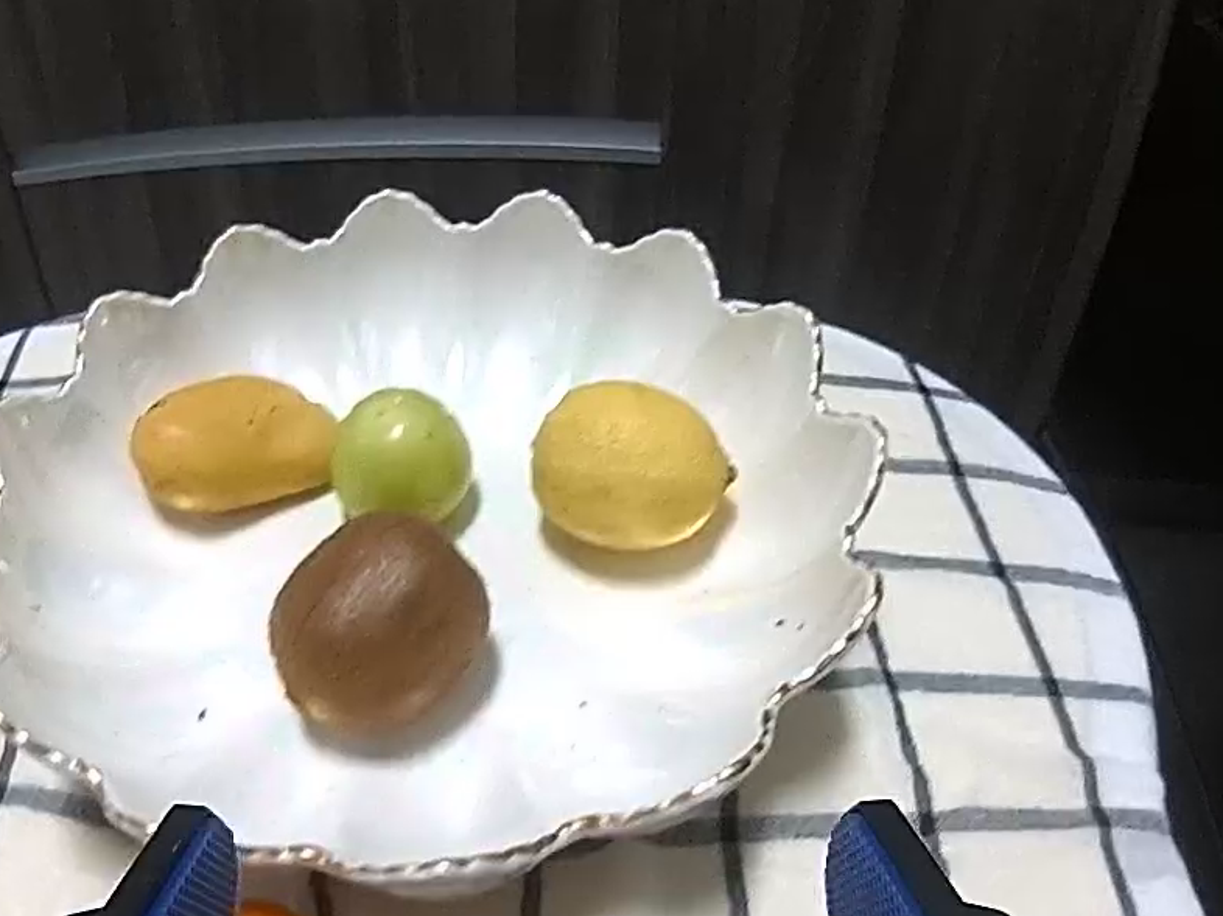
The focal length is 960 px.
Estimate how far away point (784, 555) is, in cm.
29.3
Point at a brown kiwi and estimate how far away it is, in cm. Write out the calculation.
Location: (380, 619)
Opposite edges: (296, 705), (454, 548)
Size in the image = sqrt((454 - 296)**2 + (705 - 548)**2) = 223 px
Physical size ~ 6.2 cm
Distance from the camera = focal length * physical size / size in the image = 960 * 6.2 / 223 = 26.7 cm
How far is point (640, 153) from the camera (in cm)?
73.1
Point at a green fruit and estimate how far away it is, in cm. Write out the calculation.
Location: (399, 445)
Opposite edges: (332, 449), (471, 457)
Size in the image = sqrt((471 - 332)**2 + (457 - 449)**2) = 139 px
Physical size ~ 4.6 cm
Distance from the camera = focal length * physical size / size in the image = 960 * 4.6 / 139 = 31.8 cm
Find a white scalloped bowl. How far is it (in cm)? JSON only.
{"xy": [632, 683], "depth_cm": 29.1}
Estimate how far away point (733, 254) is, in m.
0.801
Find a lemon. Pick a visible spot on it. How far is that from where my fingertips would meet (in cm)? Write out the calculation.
Where the fingertips would meet: pixel (538, 819), depth ~ 12.9 cm
Lemon: pixel (632, 473), depth ~ 29.2 cm
Ahead = object depth - fingertip depth = 29.2 - 12.9 = 16.3 cm
Right of the fingertips ~ 3.0 cm
Down from the fingertips ~ -6.1 cm
Distance = sqrt(ahead**2 + right**2 + down**2) = sqrt(16.3**2 + 3.0**2 + (-6.1)**2) = 17.7 cm
